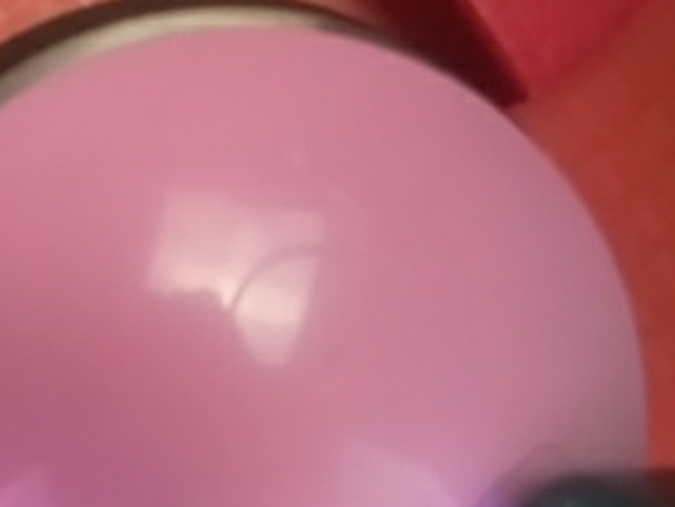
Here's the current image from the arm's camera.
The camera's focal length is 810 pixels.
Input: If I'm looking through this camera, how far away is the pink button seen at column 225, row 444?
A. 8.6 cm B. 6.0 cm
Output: B.
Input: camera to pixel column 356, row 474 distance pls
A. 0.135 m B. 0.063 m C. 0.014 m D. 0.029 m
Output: B.
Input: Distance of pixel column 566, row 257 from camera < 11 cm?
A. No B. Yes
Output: B.
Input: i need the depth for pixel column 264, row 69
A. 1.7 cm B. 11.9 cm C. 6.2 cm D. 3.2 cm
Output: C.
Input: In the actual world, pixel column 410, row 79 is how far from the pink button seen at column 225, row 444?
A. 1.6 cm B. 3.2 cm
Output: B.
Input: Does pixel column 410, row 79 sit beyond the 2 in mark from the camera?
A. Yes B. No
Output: A.
